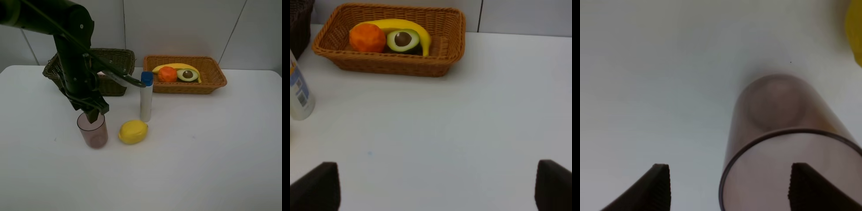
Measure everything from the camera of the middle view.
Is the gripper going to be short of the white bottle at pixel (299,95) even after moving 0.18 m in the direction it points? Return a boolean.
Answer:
true
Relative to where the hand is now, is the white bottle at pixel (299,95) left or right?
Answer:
Going by the photo, left.
